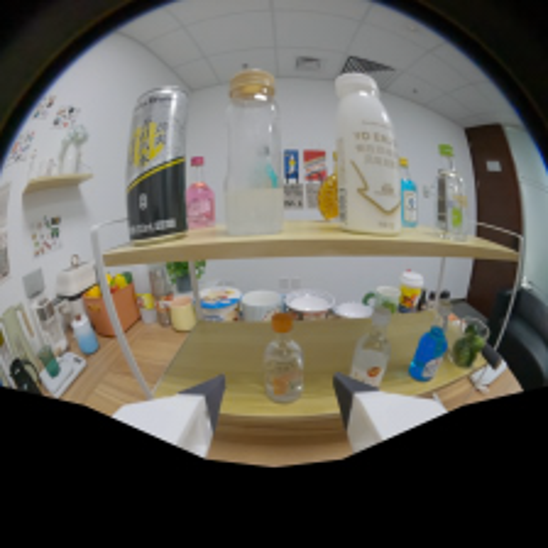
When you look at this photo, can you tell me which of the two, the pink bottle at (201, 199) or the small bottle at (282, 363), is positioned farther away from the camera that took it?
The pink bottle.

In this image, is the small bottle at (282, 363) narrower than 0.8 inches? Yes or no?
No.

